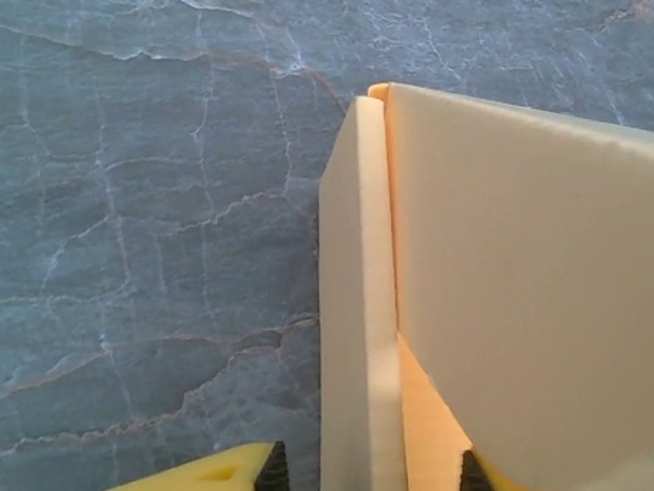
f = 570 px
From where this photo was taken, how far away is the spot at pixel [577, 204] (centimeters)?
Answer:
6.5 cm.
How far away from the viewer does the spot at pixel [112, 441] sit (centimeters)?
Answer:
11.4 cm.
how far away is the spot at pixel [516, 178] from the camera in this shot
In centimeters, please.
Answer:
7.7 cm.
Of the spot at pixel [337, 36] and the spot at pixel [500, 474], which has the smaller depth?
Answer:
The spot at pixel [500, 474].
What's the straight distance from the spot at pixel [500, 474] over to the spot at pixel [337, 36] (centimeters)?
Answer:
13.8 cm.
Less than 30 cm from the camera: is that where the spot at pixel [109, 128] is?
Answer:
Yes.
